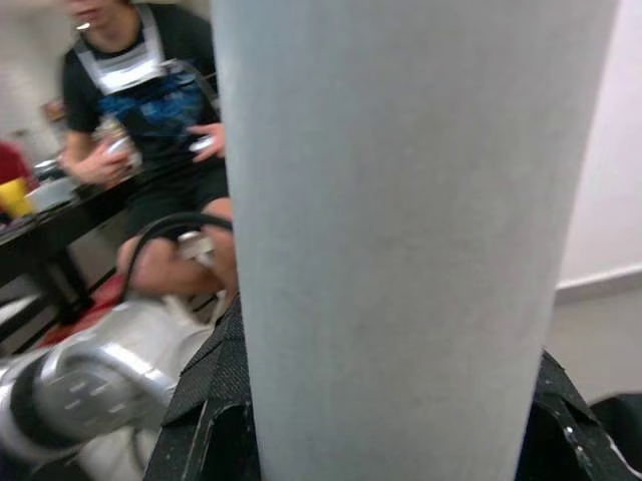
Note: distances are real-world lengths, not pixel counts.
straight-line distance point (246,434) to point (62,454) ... 24.8 cm
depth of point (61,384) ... 22.5 cm
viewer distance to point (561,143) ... 4.4 cm
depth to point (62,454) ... 24.0 cm
